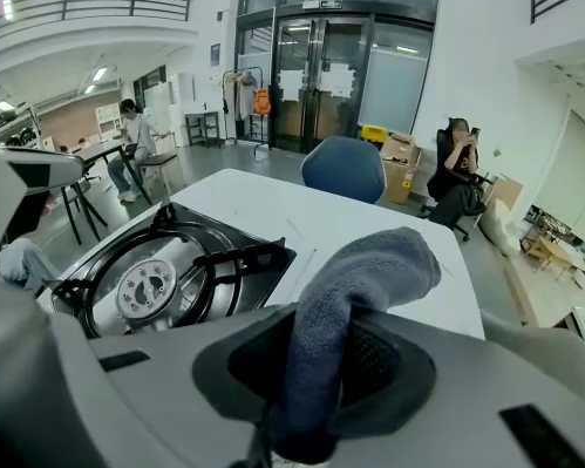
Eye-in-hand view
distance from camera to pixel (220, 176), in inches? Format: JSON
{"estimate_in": 20}
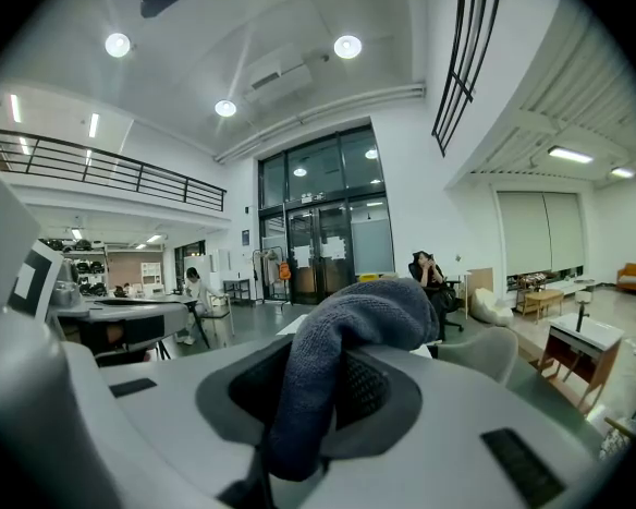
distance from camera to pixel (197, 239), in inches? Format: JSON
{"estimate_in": 206}
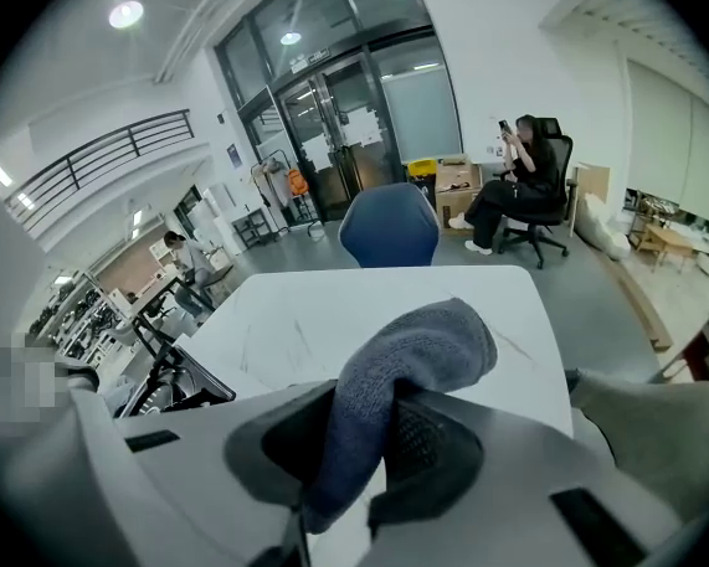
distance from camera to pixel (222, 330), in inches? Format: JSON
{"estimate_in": 15}
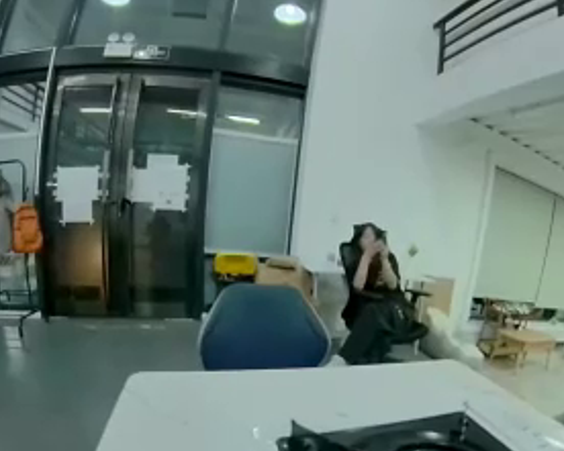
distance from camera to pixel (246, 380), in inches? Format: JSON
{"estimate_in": 19}
